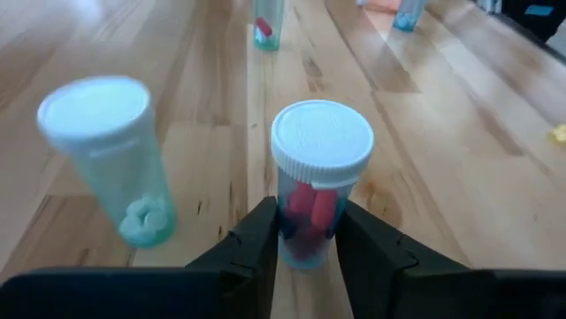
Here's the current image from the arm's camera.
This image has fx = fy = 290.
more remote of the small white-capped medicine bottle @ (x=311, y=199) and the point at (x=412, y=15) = point at (x=412, y=15)
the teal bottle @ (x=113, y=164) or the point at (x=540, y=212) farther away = point at (x=540, y=212)
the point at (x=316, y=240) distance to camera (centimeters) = 9
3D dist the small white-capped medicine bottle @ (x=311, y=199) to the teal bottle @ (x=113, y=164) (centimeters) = 5
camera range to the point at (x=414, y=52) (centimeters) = 26
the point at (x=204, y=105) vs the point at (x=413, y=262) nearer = point at (x=413, y=262)
